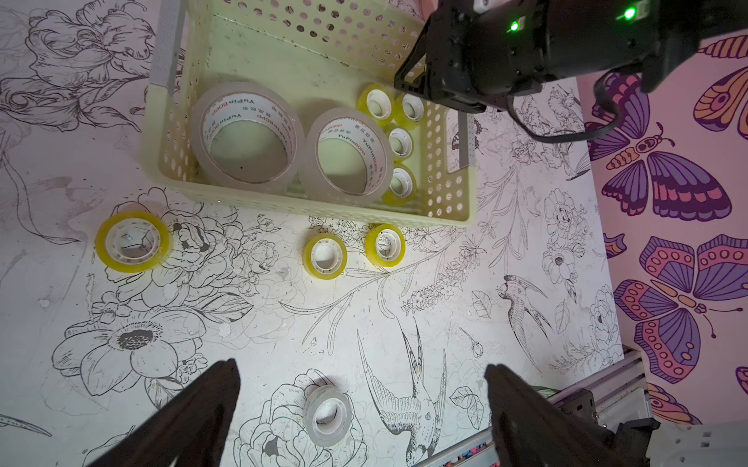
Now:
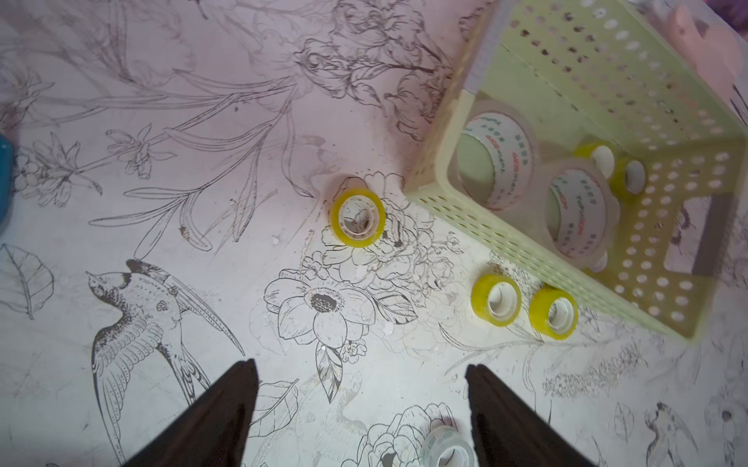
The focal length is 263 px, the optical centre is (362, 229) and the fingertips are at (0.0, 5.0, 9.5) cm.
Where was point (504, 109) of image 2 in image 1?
[244, 88]
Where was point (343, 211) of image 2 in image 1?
[117, 241]
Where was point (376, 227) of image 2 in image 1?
[160, 243]
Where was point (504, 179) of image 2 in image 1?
[288, 149]
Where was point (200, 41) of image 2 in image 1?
out of view
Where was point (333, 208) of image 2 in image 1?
[97, 243]
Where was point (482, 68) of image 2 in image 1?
[164, 60]
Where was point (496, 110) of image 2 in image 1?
[234, 91]
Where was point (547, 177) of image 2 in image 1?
[316, 135]
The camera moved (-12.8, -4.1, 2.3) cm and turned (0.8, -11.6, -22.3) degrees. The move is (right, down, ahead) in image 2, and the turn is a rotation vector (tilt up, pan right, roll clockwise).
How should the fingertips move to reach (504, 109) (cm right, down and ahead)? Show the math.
Match in image 1: (244, 88)
Lens distortion: small
With the camera's turn undone = (244, 88) rotated by (-0.8, 11.6, 22.3) degrees = (359, 76)
Shift in x = 359 - 504 = -145 px
Pixels from centre = 359 - 362 = -3 px
Depth = (focal length * move right - pixels from centre * move ahead) / shift = (263 * (-12.8) - (-3) * 2.3) / (-145) = (-3366.4 - (-6.9)) / (-145) = -3359.5 / (-145) = 23.2 cm
Right of the camera: about 12.6 cm
Down from the camera: about -9.9 cm
Offset = (right, down, depth) - fingertips = (12.6, -9.9, 23.2) - (0.0, 5.0, 9.5) = (12.6, -14.9, 13.7) cm
Would closing now pinch that exact spot? no
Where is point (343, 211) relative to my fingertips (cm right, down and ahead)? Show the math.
Match in image 1: (117, 241)
Lens distortion: small
With the camera's turn undone = (117, 241) rotated by (-0.8, 11.6, 22.3) degrees = (211, 171)
Shift in x = 211 - 343 = -132 px
Pixels from centre = 211 - 362 = -151 px
Depth = (focal length * move right - pixels from centre * move ahead) / shift = (263 * (-12.8) - (-151) * 2.3) / (-132) = (-3366.4 - (-347.3)) / (-132) = -3019.1 / (-132) = 22.9 cm
Right of the camera = (x - centre x) * depth / focal length = (343 - 362) * 22.9 / 263 = -1.7 cm
Down from the camera = (y - centre y) * depth / focal length = (211 - 229) * 22.9 / 263 = -1.6 cm
Offset = (right, down, depth) - fingertips = (-1.7, -1.6, 22.9) - (0.0, 5.0, 9.5) = (-1.7, -6.6, 13.4) cm
Would closing now pinch that exact spot? no
